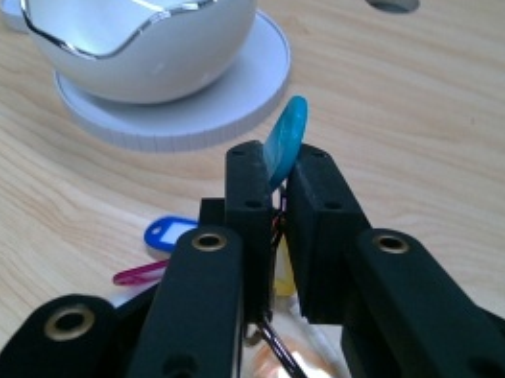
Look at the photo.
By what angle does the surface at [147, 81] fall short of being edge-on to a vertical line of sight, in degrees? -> Around 13 degrees.
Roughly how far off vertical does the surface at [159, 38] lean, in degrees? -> Around 8 degrees.
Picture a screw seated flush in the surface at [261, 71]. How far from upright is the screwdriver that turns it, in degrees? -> Around 2 degrees.
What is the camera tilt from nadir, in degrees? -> Around 36 degrees.
